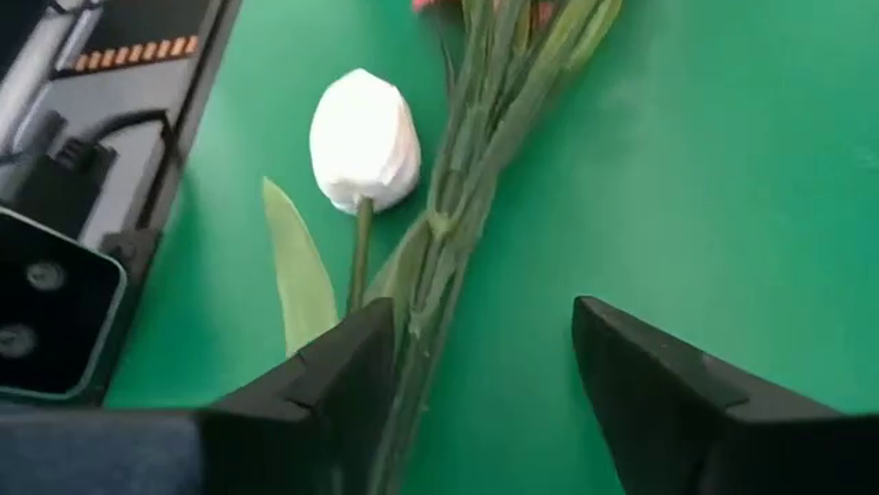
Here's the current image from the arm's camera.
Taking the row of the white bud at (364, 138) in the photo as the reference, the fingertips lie below it.
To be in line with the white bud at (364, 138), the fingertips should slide 0.032m left.
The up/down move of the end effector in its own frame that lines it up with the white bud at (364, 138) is 0.039m up.
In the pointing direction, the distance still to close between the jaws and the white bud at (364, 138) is 0.039m.
